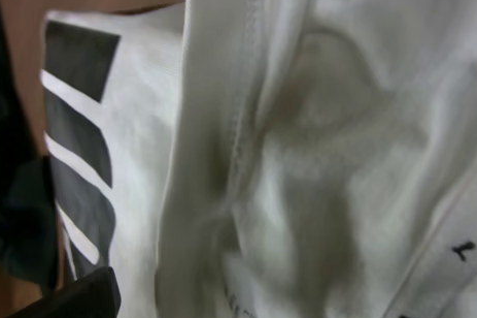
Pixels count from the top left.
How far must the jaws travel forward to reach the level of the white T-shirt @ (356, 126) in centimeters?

2.7 centimetres.

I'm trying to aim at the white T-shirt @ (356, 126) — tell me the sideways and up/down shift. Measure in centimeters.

Right 2.2 centimetres, up 3.8 centimetres.

